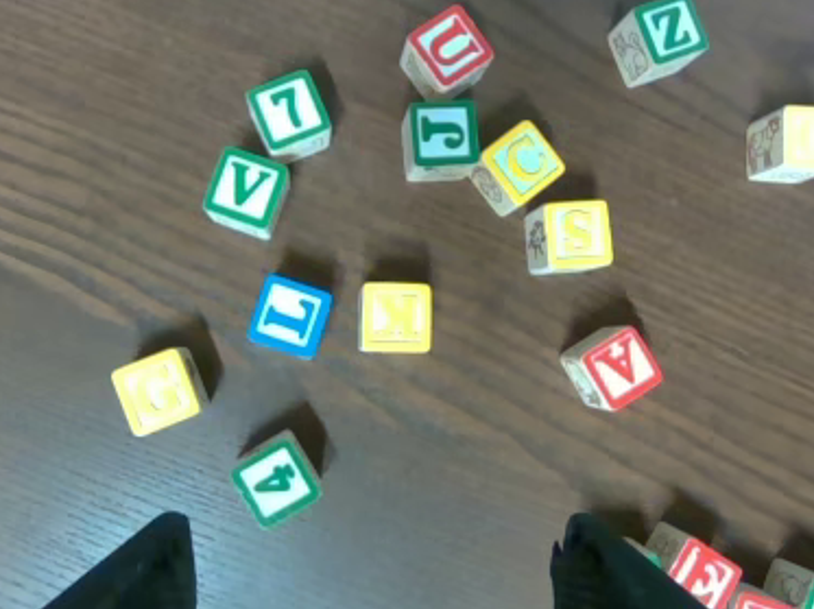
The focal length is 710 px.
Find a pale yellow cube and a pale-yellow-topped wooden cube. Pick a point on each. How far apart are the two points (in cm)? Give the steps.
Pale yellow cube: pixel (522, 164), depth ≈ 32.0 cm
Pale-yellow-topped wooden cube: pixel (793, 136), depth ≈ 33.3 cm
Gap in the image plane ≈ 13.2 cm
Depth gap = 33.3 − 32.0 = 1.3 cm
Distance = √(gap in the image plane² + depth gap²) = √(13.2² + 1.3²) = 13.3 cm
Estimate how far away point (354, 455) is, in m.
0.337
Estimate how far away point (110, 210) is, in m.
0.334
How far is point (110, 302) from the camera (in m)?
0.332
